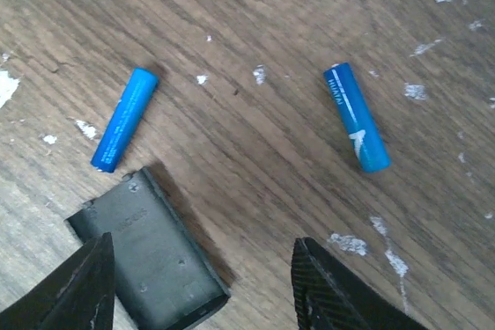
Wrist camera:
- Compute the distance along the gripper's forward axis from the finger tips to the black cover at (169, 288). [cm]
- 2.9 centimeters
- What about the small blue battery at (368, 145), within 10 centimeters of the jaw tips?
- yes
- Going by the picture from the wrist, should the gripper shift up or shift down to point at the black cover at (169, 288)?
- down
